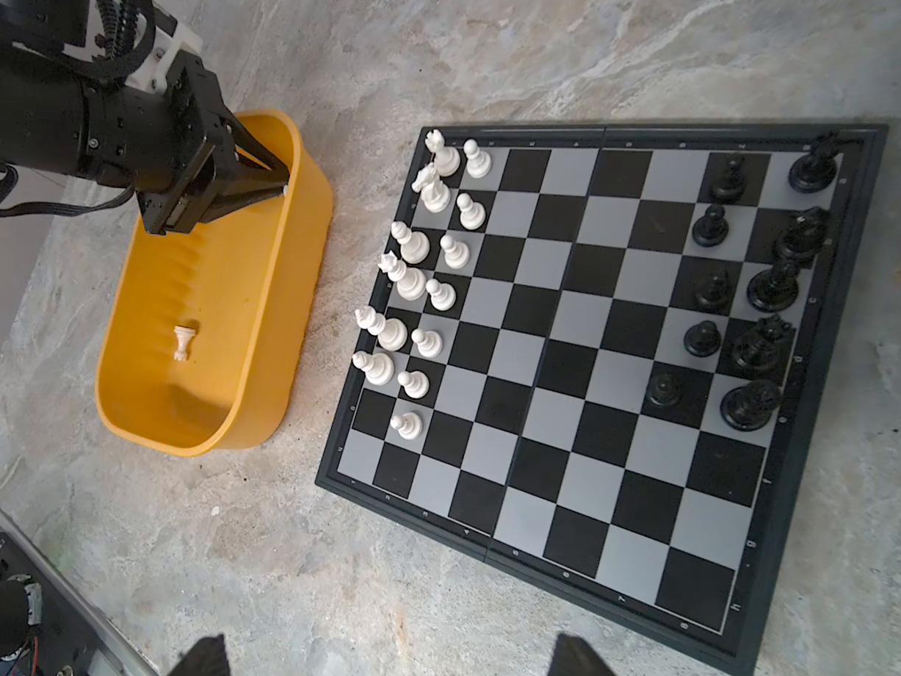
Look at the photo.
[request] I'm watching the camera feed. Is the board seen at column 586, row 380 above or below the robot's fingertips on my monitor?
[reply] Above
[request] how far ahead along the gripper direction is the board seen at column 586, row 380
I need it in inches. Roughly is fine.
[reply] Around 7 in
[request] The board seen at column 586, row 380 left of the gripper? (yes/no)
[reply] No
